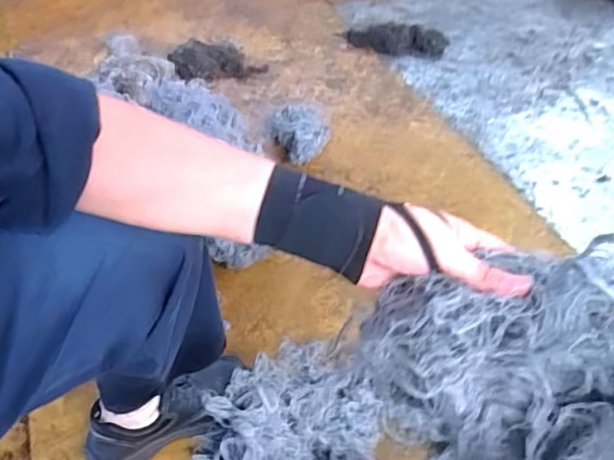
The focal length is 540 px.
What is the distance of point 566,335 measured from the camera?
0.353 meters

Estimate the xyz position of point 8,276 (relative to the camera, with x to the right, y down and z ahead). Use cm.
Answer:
(-24.6, 3.8, 41.0)

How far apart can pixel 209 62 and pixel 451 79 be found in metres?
0.628

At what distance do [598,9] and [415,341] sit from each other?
1653mm

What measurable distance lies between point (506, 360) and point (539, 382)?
2.2 centimetres

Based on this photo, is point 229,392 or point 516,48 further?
point 516,48

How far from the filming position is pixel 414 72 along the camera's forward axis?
1459 mm

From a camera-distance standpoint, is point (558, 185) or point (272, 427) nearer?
point (272, 427)

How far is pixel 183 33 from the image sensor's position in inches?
63.15

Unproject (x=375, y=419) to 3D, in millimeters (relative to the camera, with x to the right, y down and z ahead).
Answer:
(97, 289, 842)

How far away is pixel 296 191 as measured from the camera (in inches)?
14.86

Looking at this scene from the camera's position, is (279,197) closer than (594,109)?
Yes

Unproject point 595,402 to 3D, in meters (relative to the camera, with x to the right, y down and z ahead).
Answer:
(0.169, 0.104, 0.353)

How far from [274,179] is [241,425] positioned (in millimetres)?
492

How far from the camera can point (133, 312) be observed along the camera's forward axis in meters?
0.471

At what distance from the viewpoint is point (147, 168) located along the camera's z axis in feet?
1.193

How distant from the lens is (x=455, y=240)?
1.266 ft

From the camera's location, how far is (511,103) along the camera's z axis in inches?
54.78

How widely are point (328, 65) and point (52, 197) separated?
49.05 inches

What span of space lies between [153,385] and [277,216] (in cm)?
30.5

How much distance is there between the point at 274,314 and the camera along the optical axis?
968mm

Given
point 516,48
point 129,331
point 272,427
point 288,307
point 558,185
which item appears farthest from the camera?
point 516,48

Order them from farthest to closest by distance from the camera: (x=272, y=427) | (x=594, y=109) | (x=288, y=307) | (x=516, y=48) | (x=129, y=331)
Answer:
(x=516, y=48), (x=594, y=109), (x=288, y=307), (x=272, y=427), (x=129, y=331)
